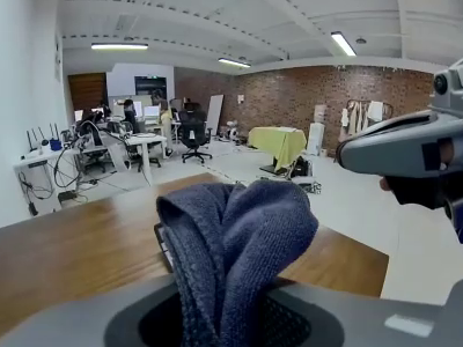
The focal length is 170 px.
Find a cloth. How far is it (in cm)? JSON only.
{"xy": [284, 144], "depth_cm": 240.3}
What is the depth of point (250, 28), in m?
3.023
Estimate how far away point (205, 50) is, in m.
4.087
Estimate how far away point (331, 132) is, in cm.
395.0
